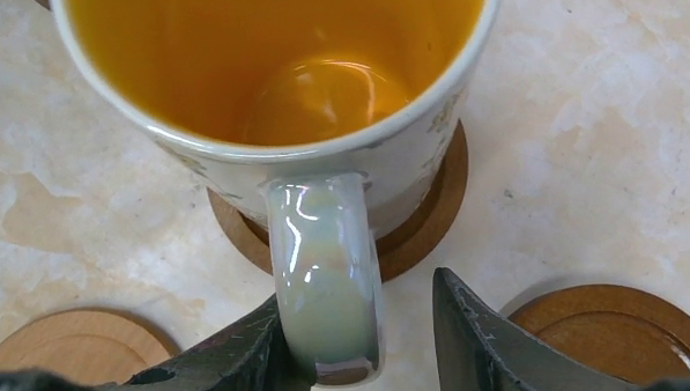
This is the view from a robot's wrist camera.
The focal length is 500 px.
Depth-wise, of the point at (577, 299) and the point at (490, 144), the nearer is the point at (577, 299).
The point at (353, 198) lies at roughly 9.2 cm from the camera.
Between the point at (8, 302) and the point at (393, 73), the more distant from the lens is the point at (8, 302).
